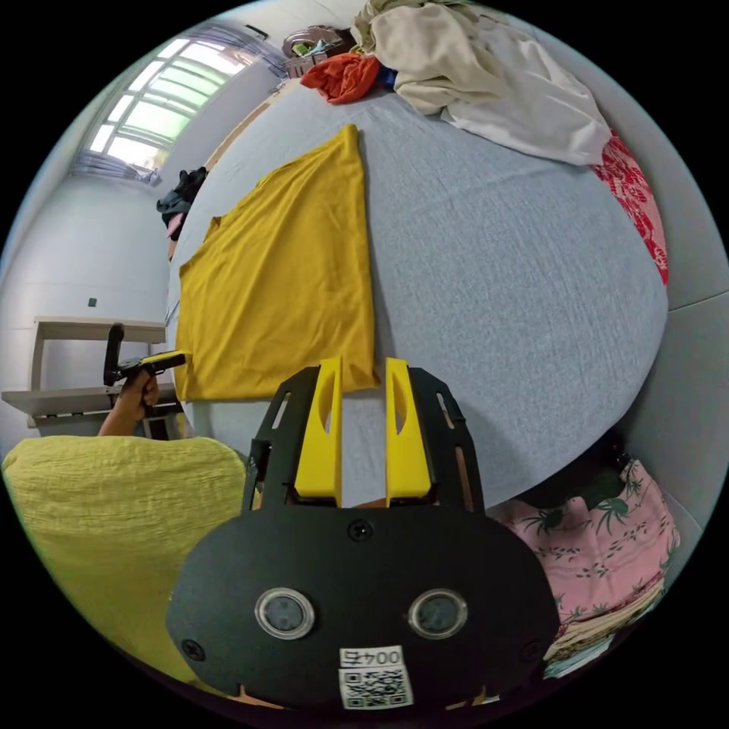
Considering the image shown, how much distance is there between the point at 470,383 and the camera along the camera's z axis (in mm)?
210

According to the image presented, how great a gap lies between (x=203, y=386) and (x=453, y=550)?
589 millimetres

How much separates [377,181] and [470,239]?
176 mm

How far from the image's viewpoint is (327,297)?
26.3 centimetres

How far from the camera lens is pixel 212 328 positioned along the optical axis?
420 millimetres

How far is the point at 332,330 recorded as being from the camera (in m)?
0.265

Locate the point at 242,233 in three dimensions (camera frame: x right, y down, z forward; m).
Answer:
(-0.281, -0.310, 0.375)

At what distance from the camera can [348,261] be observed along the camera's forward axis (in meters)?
0.253

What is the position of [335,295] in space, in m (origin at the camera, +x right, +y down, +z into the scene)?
(-0.039, -0.094, 0.258)

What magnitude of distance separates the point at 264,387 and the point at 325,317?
0.160 meters

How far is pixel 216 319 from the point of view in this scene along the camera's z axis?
41.1 cm

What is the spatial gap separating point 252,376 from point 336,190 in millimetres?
336

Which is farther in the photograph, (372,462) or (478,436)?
(372,462)

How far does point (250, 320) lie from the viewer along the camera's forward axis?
337 mm

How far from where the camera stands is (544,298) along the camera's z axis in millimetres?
170

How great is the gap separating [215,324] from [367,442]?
1.413 ft

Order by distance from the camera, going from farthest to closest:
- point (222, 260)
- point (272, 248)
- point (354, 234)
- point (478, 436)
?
point (222, 260), point (272, 248), point (354, 234), point (478, 436)

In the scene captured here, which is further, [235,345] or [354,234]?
[235,345]

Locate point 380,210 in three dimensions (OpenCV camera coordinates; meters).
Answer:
(0.021, -0.221, 0.246)

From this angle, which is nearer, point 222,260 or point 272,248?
point 272,248

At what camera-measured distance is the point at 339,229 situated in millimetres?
258

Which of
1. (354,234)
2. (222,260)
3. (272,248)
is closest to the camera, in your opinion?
(354,234)

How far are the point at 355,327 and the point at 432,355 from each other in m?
0.094
